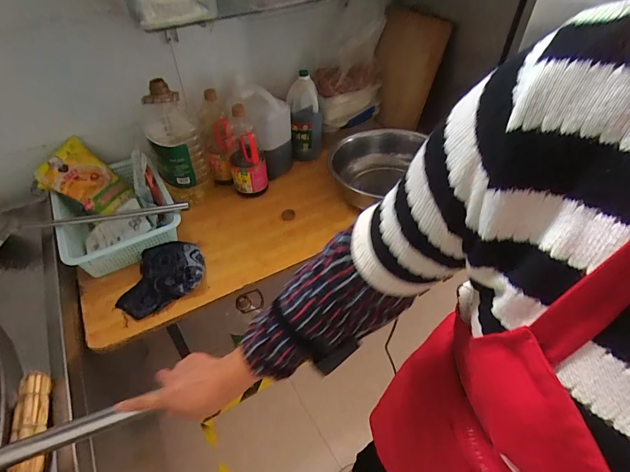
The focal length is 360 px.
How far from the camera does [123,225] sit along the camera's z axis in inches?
37.61

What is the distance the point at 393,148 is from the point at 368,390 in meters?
0.893

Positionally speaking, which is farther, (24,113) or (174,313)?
(24,113)

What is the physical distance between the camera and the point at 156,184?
100.0cm

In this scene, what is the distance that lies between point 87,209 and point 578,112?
115.9 centimetres

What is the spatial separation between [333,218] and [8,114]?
925 mm

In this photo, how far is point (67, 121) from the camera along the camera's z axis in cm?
101.5

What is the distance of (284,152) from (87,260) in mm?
639

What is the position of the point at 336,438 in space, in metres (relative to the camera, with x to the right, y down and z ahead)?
(0.076, 0.730, 1.277)

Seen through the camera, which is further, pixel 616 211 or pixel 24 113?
pixel 24 113

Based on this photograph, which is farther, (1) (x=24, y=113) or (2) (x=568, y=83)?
(1) (x=24, y=113)

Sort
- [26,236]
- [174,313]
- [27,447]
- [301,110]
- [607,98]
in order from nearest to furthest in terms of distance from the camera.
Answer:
[607,98], [27,447], [174,313], [26,236], [301,110]

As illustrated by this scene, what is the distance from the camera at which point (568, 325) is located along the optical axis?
185 millimetres

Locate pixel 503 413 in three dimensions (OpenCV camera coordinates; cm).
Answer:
(12.5, 11.7, 23.5)

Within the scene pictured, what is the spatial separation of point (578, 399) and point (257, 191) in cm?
101.1

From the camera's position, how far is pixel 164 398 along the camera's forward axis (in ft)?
1.568

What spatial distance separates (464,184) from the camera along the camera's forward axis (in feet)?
0.734

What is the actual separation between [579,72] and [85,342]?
36.56 inches

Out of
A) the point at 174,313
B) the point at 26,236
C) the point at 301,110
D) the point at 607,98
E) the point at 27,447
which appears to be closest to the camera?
the point at 607,98

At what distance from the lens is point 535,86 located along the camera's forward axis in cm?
18.4

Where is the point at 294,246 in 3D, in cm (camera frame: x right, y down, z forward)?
(-5.8, 2.9, 99.3)

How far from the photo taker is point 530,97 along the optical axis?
186mm

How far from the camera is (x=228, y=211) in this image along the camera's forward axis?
1.066 metres
